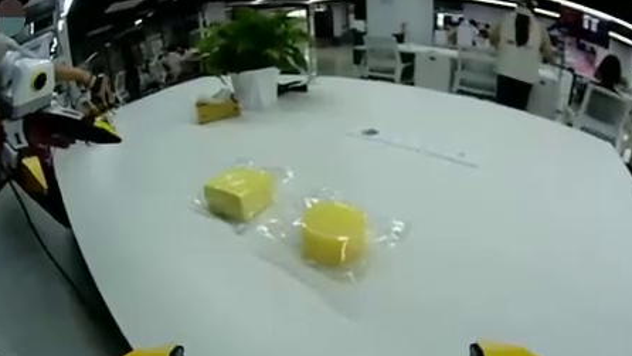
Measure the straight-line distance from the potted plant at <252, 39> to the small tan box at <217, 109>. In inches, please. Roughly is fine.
Roughly 9 inches.

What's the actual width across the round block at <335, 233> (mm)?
Roughly 74 millimetres.

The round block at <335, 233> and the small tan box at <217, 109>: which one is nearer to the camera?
The round block.

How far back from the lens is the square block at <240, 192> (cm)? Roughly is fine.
Roughly 38 centimetres.

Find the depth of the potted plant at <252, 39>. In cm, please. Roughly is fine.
Roughly 73 centimetres.

